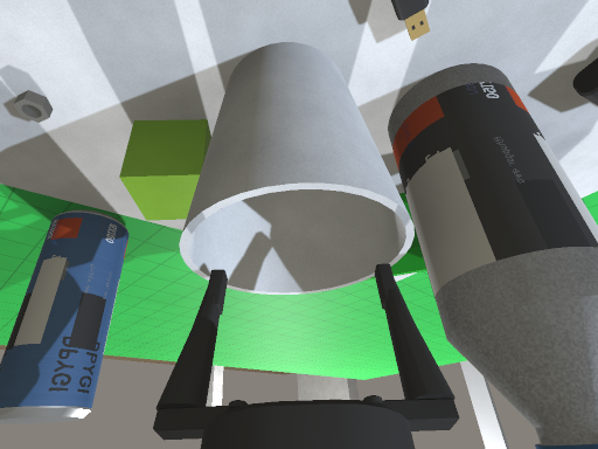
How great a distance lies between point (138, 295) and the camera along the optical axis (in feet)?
1.318

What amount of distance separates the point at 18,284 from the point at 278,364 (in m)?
0.589

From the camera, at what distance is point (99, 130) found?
19.4 centimetres

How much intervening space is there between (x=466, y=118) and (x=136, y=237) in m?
0.261

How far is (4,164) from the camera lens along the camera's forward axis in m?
0.211

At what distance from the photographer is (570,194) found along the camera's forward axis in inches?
5.29

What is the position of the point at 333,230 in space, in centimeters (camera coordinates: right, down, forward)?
(1.8, 0.3, 17.8)

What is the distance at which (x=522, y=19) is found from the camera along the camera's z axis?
15.7 cm

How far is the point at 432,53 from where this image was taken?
0.168m

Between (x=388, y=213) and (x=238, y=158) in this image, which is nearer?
(x=238, y=158)

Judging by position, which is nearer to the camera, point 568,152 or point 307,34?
point 307,34

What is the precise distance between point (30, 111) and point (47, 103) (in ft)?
0.034

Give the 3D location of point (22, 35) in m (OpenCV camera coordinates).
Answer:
(-0.117, -0.080, 0.148)

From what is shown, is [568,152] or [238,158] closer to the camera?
[238,158]

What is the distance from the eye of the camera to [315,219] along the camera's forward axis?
0.185 meters

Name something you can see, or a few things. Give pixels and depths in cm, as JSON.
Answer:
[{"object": "can", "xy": [63, 320], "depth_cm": 21.2}, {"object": "block", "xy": [165, 165], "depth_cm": 17.4}, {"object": "cup", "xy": [289, 147], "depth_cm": 10.9}, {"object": "bottle", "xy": [503, 247], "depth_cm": 12.6}, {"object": "nut", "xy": [30, 110], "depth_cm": 17.6}]

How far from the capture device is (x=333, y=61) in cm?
16.7

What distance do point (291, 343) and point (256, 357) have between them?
129mm
